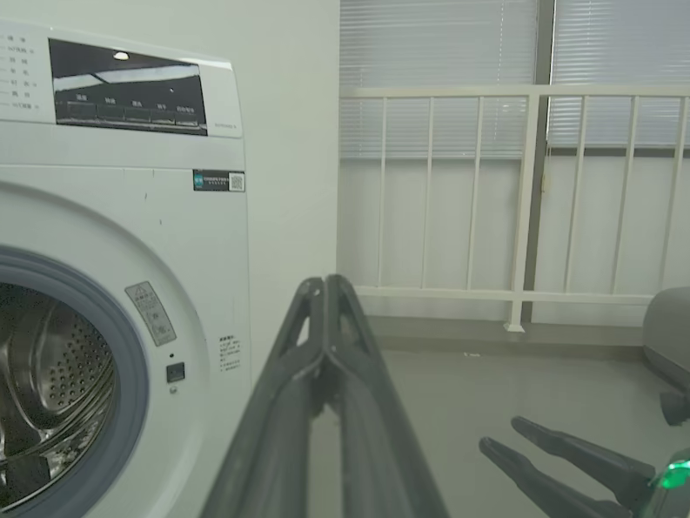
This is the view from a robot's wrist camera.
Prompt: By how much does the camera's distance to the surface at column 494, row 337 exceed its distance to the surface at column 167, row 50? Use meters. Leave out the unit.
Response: 1.343

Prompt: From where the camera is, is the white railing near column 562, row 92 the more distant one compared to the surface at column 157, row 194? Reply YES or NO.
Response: YES

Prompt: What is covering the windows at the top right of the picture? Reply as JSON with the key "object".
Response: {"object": "horizontal blinds"}

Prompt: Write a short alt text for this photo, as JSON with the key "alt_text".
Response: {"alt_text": "Dark gripper fingers in front of a white front-loading machine with an open drum, with a pale railing and window blinds behind"}

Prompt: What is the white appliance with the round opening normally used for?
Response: It is used for washing clothes and other laundry.

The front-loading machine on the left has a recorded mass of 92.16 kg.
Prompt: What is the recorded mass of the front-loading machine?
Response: 92.16 kg

